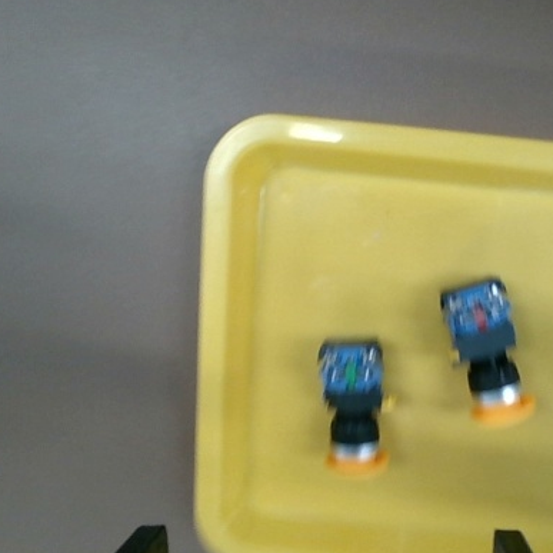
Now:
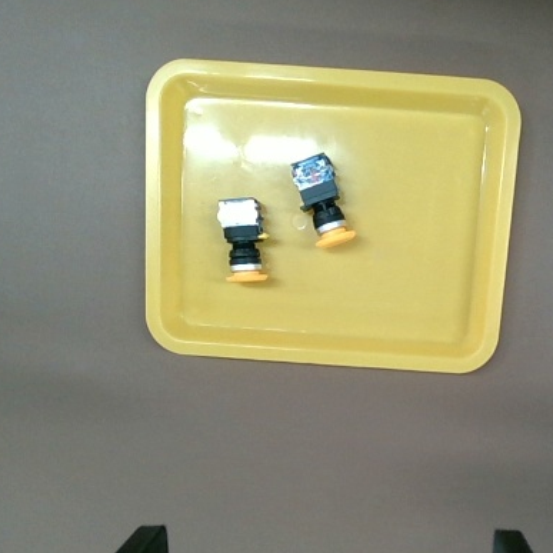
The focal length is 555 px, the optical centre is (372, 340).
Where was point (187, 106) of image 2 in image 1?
[271, 184]
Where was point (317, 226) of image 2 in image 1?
[476, 390]
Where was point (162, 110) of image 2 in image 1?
[231, 194]
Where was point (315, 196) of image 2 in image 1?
[479, 347]
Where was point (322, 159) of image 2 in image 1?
[493, 286]
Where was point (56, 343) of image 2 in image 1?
[57, 526]
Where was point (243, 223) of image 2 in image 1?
[357, 388]
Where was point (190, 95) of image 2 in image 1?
[277, 166]
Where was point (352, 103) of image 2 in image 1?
[545, 190]
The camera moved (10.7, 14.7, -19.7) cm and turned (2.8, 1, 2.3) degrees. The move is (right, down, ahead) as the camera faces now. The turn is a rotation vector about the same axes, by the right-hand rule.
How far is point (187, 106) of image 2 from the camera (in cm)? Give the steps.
Same point in image 1: (271, 184)
Lens distortion: small
Corrected for the turn = (271, 184) rotated by (-2.8, -1, -2.3) degrees = (257, 217)
Shift in y = 217 - 106 = 111 px
Pixels from centre = 217 - 340 = -123 px
Depth = (focal length * move down - pixels from centre * move ahead) / shift = (555 * 14.7 - (-123) * (-19.7)) / 111 = (8158.5 - 2423.1) / 111 = 5735.4 / 111 = 51.7 cm
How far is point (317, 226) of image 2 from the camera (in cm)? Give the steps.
Same point in image 1: (476, 390)
Lens distortion: small
Corrected for the turn = (476, 390) rotated by (-2.8, -1, -2.3) degrees = (469, 413)
Shift in y = 413 - 226 = 187 px
Pixels from centre = 413 - 340 = 73 px
Depth = (focal length * move down - pixels from centre * move ahead) / shift = (555 * 14.7 - 73 * (-19.7)) / 187 = (8158.5 - (-1438.1)) / 187 = 9596.6 / 187 = 51.3 cm
